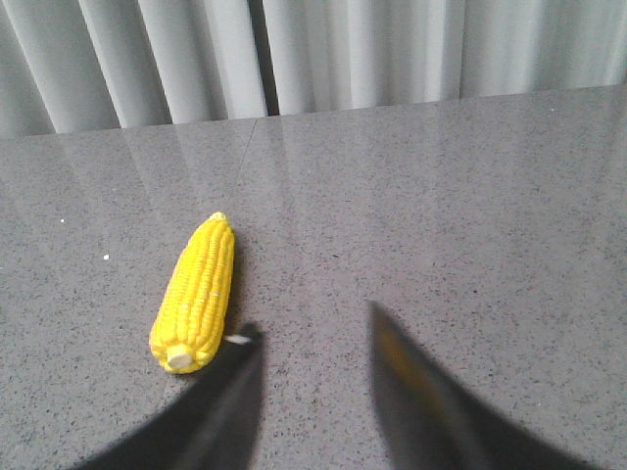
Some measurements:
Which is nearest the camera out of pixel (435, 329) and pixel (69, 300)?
Pixel (435, 329)
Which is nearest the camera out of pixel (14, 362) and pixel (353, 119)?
Pixel (14, 362)
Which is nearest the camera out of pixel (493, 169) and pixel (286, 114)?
Pixel (493, 169)
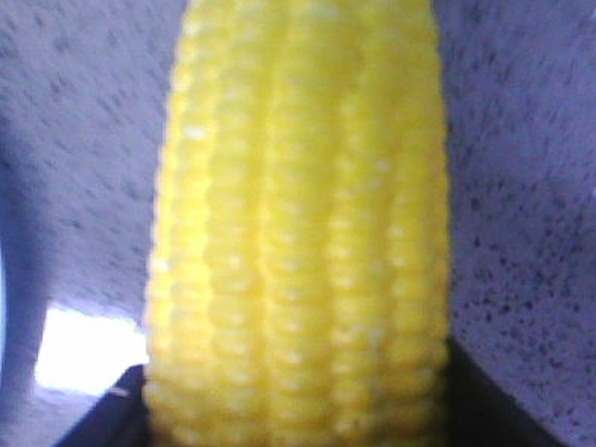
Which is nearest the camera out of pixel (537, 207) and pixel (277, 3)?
Pixel (277, 3)
